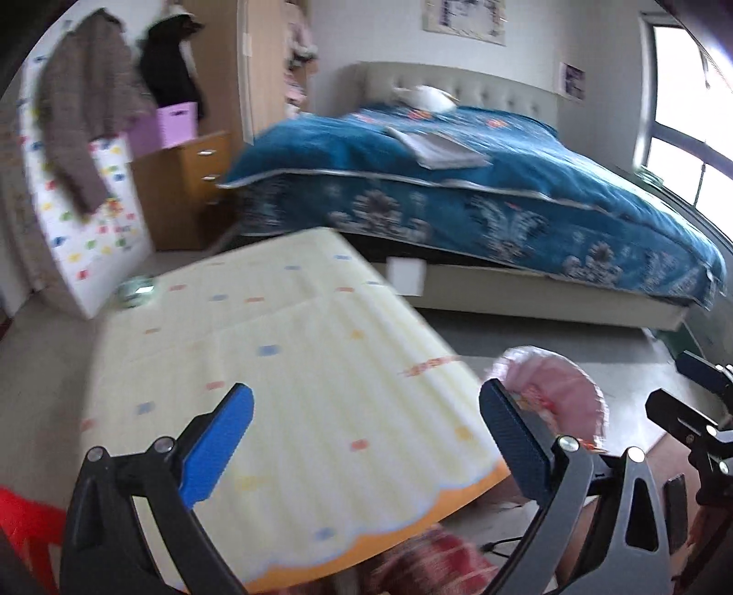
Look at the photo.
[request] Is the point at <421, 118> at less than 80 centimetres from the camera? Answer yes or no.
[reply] No
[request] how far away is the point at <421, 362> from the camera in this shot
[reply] 28.2 centimetres
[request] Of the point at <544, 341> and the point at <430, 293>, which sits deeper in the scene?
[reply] The point at <544, 341>
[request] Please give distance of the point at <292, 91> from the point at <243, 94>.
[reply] 81.0 centimetres
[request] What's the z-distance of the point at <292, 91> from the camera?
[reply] 167.4 centimetres
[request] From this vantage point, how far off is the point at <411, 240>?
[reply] 62.2 centimetres
